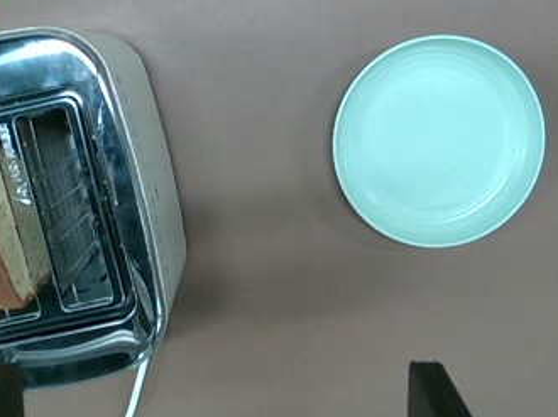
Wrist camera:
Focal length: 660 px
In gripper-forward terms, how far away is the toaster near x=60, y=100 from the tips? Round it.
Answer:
Approx. 27 centimeters
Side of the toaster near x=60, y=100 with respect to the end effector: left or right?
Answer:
Left
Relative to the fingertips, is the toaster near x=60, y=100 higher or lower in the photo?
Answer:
Higher
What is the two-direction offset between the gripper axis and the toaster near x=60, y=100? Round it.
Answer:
Left by 12 centimeters, then up by 6 centimeters
